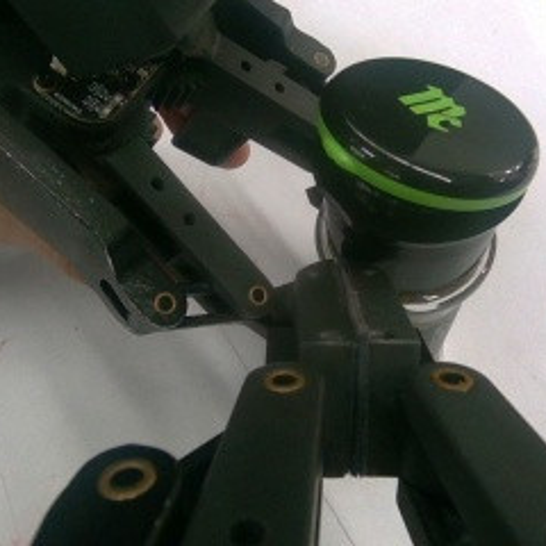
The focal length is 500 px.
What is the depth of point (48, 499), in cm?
16.6
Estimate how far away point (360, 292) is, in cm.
8.5
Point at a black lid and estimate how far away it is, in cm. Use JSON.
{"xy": [426, 133], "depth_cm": 8.7}
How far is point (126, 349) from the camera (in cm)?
19.2
